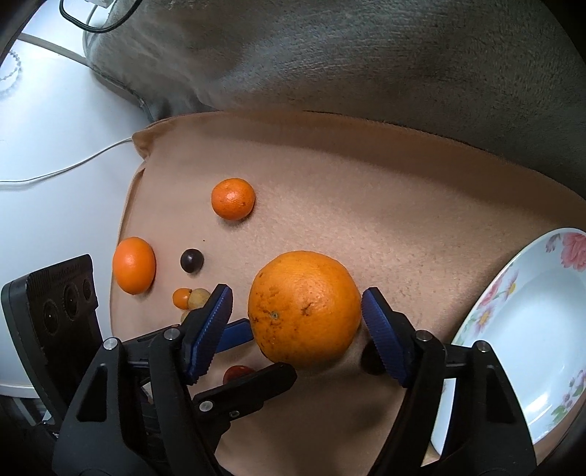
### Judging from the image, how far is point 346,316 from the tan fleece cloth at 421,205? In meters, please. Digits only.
0.087

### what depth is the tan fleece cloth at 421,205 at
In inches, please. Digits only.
5.2

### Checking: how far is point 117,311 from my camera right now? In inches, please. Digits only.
12.4

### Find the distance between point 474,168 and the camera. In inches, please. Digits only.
4.4

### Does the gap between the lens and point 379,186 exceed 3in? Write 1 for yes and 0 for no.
1

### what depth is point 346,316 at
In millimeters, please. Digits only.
110

